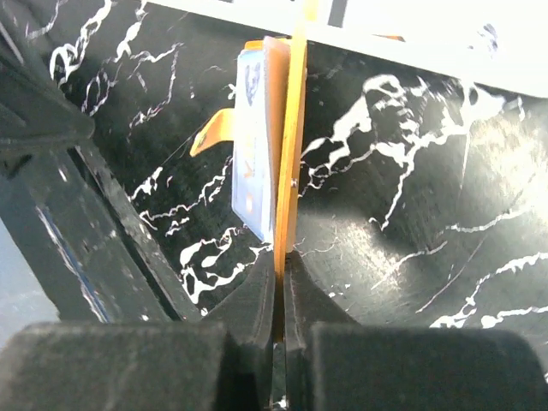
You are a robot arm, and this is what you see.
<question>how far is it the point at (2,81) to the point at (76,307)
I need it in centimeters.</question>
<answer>Just about 24 centimeters.</answer>
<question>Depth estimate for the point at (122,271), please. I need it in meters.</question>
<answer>Looks like 0.33 meters.</answer>
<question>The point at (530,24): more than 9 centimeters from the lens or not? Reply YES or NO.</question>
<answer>YES</answer>
